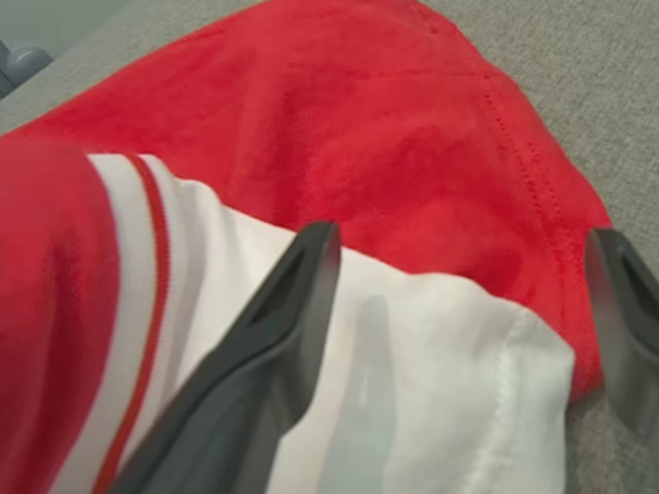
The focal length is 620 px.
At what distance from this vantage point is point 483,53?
20.0 cm

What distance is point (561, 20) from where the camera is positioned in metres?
0.20

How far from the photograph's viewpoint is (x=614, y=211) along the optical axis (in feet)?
0.50

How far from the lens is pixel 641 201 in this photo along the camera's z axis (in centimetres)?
15.1
